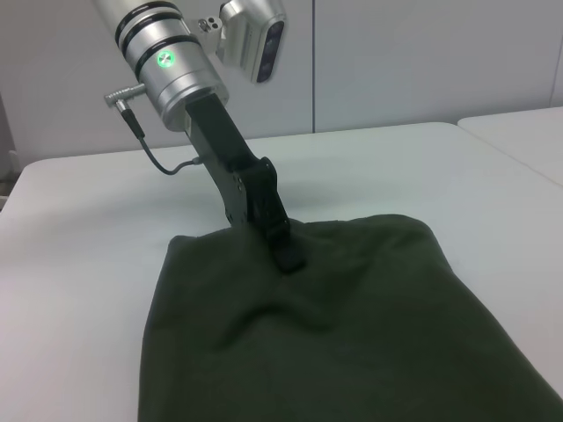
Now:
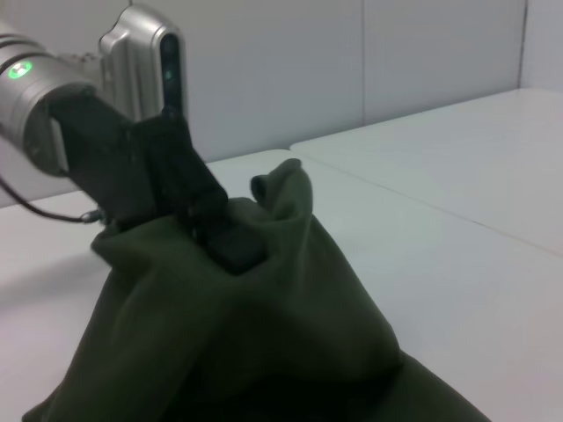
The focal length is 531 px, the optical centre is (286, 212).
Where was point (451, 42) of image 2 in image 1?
out of view
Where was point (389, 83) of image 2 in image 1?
out of view
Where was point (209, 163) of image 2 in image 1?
[365, 129]
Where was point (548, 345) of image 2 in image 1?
out of view
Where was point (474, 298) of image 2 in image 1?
out of view
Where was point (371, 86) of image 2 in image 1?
out of view
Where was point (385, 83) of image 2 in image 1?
out of view
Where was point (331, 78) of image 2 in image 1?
[522, 47]
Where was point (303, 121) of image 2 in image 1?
[479, 94]
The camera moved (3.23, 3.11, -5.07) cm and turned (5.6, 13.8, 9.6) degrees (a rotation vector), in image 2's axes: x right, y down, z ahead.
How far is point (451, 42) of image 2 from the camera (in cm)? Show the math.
In image 1: out of view, so can't triangulate
Depth ≈ 103.1 cm
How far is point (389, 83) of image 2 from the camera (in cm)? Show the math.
In image 1: out of view, so can't triangulate
Depth ≈ 99.4 cm
